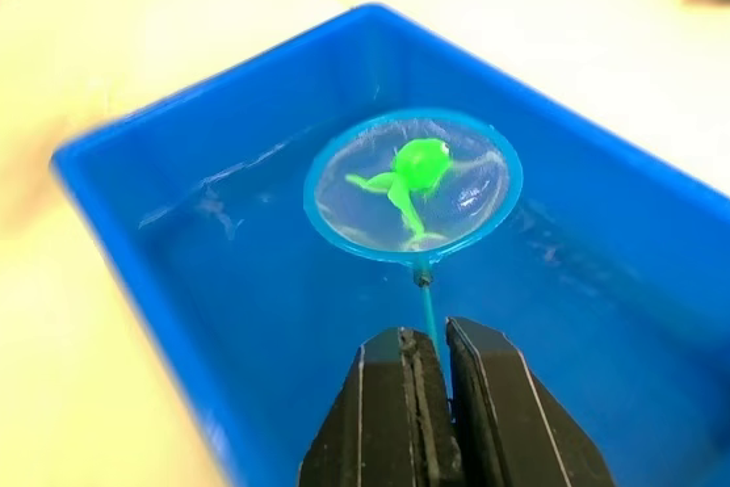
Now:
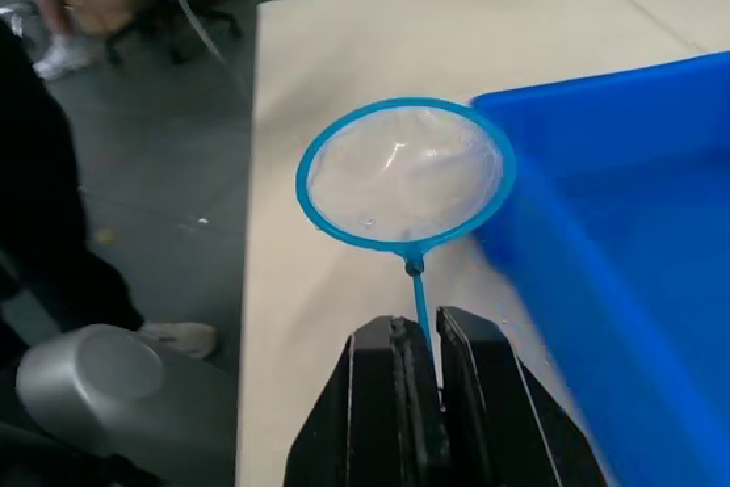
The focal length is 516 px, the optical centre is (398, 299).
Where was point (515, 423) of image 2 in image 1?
on the gripper
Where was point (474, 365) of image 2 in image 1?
on the gripper
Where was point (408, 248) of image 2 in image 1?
moved
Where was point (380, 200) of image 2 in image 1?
out of view
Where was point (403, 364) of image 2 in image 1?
on the gripper
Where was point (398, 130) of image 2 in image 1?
out of view
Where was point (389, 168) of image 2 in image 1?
out of view
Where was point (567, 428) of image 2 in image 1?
on the gripper
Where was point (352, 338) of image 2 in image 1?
on the gripper
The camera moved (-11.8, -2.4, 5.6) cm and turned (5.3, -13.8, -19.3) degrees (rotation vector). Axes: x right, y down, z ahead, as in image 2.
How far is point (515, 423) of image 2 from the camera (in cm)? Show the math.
In image 1: it moves with the camera, so can't triangulate
Estimated depth ≈ 6.3 cm
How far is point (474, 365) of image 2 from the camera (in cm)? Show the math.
In image 1: it moves with the camera, so can't triangulate
Estimated depth ≈ 7.0 cm
